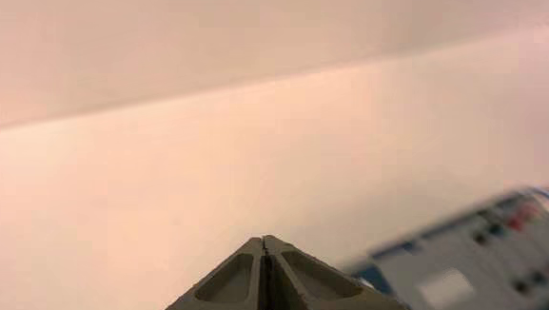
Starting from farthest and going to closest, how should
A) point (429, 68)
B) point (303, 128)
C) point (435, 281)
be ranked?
point (429, 68), point (303, 128), point (435, 281)

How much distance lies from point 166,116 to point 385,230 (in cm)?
35.1

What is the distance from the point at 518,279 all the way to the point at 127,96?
0.545 meters

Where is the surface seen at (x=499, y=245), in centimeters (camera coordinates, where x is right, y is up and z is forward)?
(22.5, -9.2, 42.9)

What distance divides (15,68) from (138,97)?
17.1cm

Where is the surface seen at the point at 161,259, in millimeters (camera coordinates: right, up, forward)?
(-134, -124, 471)

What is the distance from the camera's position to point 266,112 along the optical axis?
63.7cm

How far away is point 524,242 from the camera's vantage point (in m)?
0.434

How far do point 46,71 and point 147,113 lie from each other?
0.148 m

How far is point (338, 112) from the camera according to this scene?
0.648m

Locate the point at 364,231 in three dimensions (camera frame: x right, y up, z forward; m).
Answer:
(0.111, -0.096, 0.519)

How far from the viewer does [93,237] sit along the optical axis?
0.481 m

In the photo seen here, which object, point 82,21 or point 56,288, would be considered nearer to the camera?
point 56,288

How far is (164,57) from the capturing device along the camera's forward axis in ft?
1.933

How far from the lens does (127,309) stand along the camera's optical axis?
430 mm

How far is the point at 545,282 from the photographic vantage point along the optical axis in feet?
1.338

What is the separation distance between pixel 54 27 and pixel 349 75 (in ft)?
1.466

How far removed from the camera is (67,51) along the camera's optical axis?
529 mm

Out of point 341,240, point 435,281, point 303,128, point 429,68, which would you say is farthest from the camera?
point 429,68

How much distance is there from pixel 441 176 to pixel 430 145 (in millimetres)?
55

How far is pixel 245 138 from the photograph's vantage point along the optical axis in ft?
1.969

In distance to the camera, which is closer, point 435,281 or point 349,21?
point 435,281

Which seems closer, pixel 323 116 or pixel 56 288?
pixel 56 288
